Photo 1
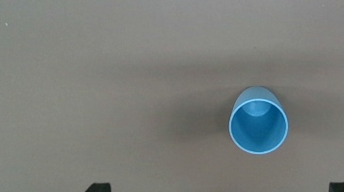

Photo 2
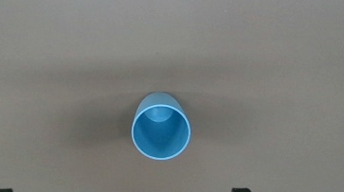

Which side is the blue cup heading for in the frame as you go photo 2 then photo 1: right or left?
right

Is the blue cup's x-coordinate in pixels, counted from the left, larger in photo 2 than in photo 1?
no

